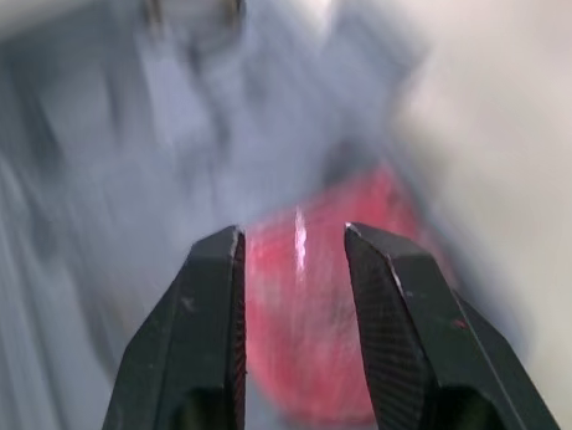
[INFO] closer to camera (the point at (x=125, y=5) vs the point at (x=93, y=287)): The point at (x=93, y=287).
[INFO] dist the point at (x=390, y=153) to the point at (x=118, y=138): 10.5 cm.
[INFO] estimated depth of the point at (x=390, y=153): 17.2 cm.
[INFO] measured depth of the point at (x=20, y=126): 18.8 cm.
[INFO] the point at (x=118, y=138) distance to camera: 19.0 cm.
